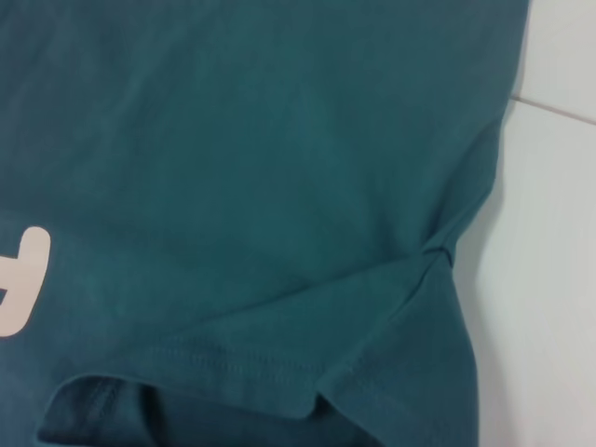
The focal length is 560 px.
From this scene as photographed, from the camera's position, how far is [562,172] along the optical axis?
28.4cm

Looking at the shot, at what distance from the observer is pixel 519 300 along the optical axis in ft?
0.834

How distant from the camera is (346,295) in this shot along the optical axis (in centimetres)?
24.0

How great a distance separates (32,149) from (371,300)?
0.167 m

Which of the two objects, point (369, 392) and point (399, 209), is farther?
point (399, 209)

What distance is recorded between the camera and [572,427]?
9.23 inches

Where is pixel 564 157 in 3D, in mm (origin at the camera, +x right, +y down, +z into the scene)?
(132, -34, 287)

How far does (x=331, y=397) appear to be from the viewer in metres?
0.215

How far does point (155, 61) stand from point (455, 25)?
163 millimetres

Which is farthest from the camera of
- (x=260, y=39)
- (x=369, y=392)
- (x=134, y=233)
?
(x=260, y=39)

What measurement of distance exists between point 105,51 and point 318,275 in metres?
0.156

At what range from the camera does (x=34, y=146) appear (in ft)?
0.853

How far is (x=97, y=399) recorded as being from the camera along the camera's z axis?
216mm

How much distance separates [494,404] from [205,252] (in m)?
0.137

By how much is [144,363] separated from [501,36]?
0.249 metres

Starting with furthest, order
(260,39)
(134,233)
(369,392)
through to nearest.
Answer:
(260,39) → (134,233) → (369,392)

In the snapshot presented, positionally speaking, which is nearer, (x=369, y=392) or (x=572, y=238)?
(x=369, y=392)

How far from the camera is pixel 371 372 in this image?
0.221 m

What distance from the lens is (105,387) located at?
218 millimetres

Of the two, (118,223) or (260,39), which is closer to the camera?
(118,223)

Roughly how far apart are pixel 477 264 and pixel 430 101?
0.088 m

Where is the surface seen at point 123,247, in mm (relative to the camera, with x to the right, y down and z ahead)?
(-78, 10, 245)

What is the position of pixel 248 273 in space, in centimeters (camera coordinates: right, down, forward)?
(-2.4, 2.1, 24.4)
